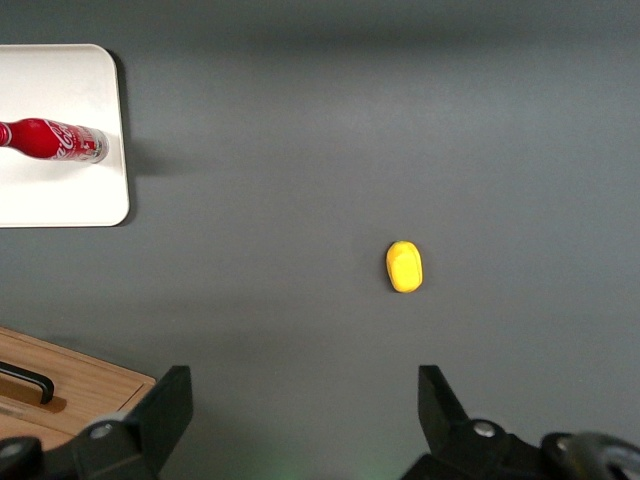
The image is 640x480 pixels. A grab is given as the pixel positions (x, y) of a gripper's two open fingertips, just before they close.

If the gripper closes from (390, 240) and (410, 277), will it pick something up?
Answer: No

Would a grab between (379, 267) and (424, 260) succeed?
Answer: Yes

